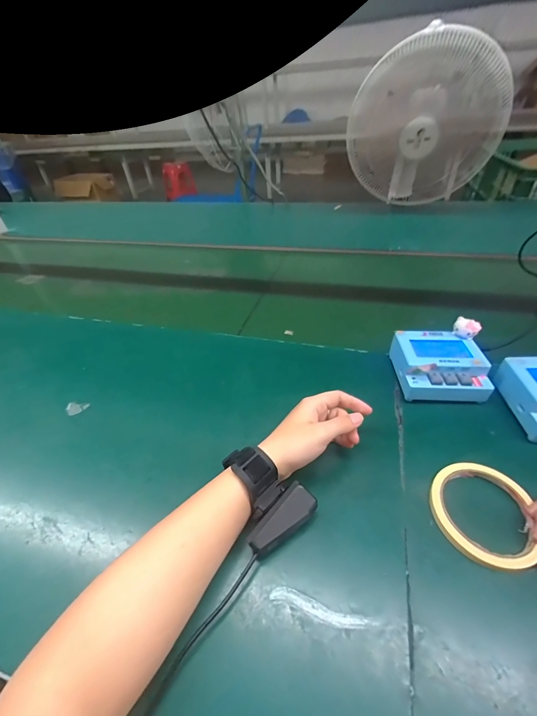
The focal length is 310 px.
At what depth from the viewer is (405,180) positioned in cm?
106.1

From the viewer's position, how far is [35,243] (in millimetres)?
1112

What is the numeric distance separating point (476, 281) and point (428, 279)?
0.183 m

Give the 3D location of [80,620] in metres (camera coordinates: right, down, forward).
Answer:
(-0.131, 0.183, 0.214)

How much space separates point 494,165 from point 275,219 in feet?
3.164

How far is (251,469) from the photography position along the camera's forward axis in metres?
0.285

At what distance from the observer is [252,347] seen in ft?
1.855

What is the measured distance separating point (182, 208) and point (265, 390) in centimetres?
123.6

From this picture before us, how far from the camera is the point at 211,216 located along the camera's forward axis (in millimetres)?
1447

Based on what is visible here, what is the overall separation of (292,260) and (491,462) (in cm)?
93.9

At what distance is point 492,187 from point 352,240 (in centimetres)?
67.6

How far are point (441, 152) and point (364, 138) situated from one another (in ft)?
0.783

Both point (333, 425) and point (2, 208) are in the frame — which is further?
point (2, 208)

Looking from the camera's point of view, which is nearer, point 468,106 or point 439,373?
point 439,373

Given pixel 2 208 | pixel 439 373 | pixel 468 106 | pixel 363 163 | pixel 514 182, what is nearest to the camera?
pixel 439 373

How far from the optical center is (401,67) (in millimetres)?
752

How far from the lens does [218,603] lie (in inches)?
10.51

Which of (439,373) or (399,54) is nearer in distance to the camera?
(439,373)

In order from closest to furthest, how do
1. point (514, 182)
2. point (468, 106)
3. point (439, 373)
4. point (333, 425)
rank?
1. point (333, 425)
2. point (439, 373)
3. point (468, 106)
4. point (514, 182)

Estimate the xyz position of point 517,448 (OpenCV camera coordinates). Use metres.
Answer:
(0.287, 0.104, 0.354)

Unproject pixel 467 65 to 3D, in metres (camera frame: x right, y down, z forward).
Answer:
(0.494, -0.727, 0.763)

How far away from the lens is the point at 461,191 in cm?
163.7

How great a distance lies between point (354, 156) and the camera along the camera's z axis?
973 mm
